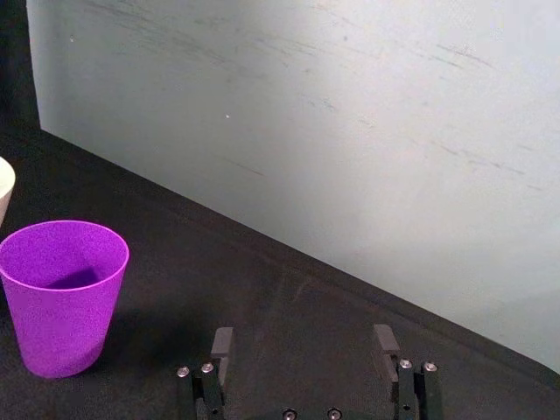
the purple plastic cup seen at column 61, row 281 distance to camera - 225 mm
